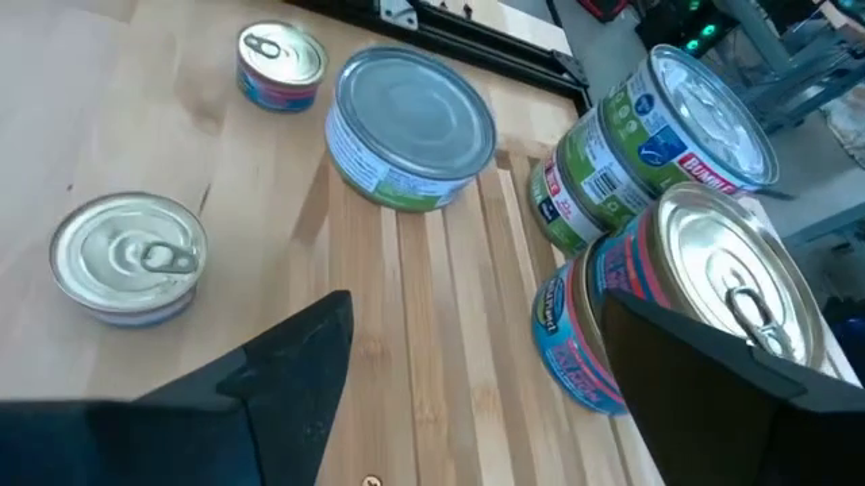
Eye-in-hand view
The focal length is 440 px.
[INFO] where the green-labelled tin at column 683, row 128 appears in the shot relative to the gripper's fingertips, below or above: above
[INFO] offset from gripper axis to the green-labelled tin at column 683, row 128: right 98 millimeters; up 36 millimeters
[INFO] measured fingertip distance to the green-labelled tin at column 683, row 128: 142 millimeters
